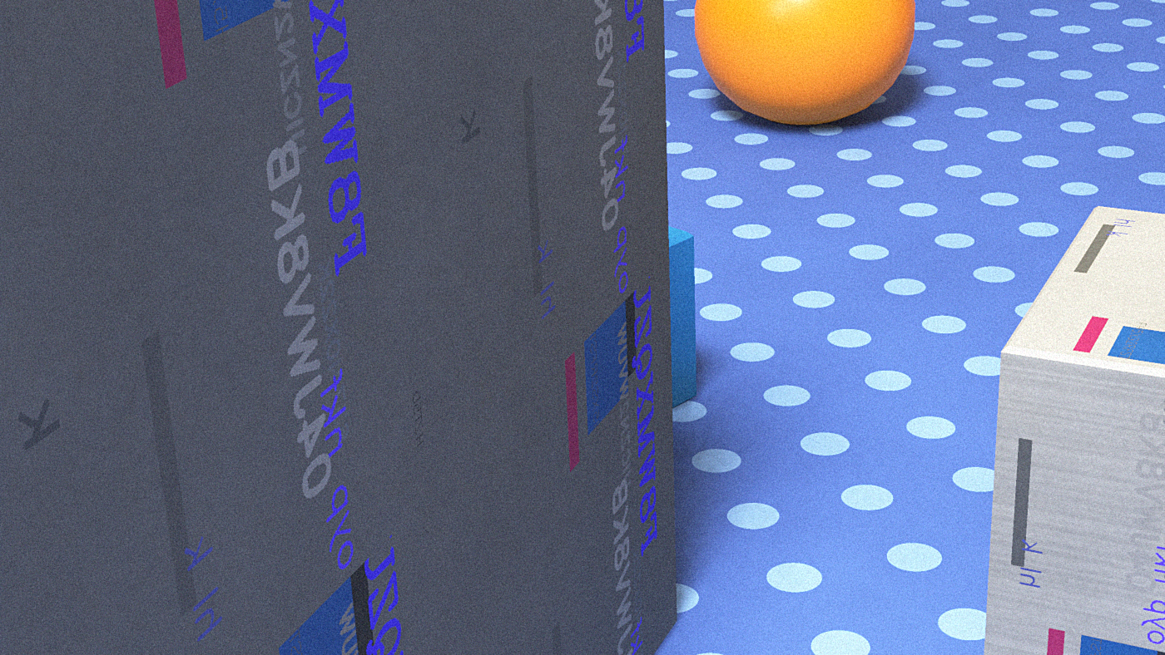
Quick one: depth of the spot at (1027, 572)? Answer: 29.5 cm
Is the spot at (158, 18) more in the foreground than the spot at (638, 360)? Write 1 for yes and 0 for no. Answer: 1
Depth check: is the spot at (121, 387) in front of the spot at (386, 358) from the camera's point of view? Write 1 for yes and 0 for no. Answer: 1
